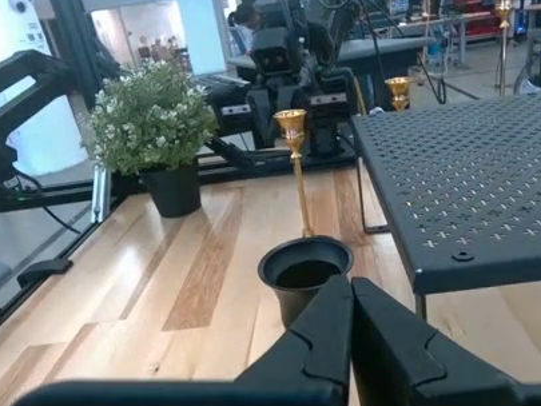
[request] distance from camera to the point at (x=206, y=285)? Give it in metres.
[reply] Approximately 0.476 m.
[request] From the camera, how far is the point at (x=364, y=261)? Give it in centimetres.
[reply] 46.4 cm from the camera.
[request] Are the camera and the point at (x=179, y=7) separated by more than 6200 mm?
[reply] No
